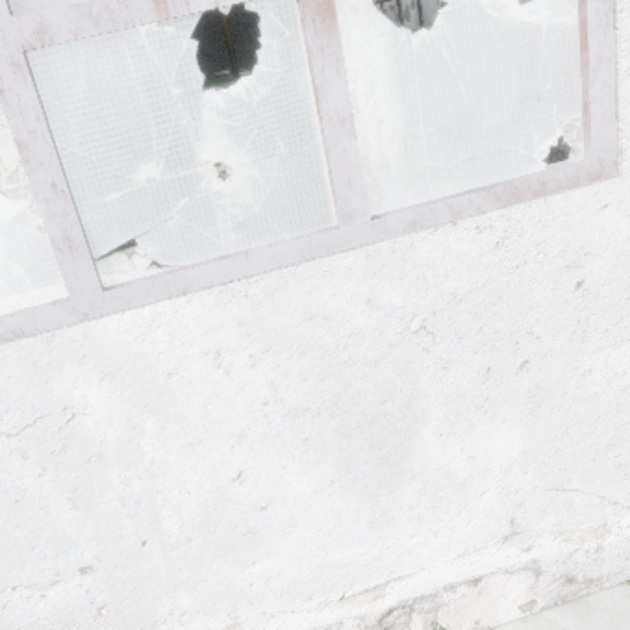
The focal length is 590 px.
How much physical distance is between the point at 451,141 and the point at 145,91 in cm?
1225

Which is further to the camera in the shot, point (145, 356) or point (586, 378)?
point (586, 378)

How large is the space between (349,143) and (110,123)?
18376 mm

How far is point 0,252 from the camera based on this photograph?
854 cm

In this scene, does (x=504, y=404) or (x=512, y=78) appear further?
(x=512, y=78)

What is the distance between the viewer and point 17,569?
3.05 metres

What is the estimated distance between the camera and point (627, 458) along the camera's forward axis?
12.6 ft

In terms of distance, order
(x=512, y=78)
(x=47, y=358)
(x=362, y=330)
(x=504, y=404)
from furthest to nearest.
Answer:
1. (x=512, y=78)
2. (x=504, y=404)
3. (x=362, y=330)
4. (x=47, y=358)

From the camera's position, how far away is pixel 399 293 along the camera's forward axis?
9.77ft

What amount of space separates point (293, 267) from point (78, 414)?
48.4 inches

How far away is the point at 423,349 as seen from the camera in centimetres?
315

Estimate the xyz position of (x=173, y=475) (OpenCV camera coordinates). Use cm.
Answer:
(-73, 79, 306)

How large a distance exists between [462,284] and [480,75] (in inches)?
368

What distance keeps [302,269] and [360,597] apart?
209 cm

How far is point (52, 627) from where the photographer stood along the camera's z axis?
3.25 m

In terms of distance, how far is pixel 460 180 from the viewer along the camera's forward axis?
10574mm

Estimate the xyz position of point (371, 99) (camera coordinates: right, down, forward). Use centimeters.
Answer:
(113, -446, 1181)

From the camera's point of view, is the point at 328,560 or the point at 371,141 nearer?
the point at 328,560

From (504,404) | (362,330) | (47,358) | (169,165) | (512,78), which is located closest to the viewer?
(47,358)

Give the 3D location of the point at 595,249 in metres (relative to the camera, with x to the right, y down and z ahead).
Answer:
(1.43, -0.36, 3.17)

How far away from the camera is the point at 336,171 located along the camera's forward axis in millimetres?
2677

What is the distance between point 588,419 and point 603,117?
5.57 feet

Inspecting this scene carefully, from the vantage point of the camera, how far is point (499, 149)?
395 inches
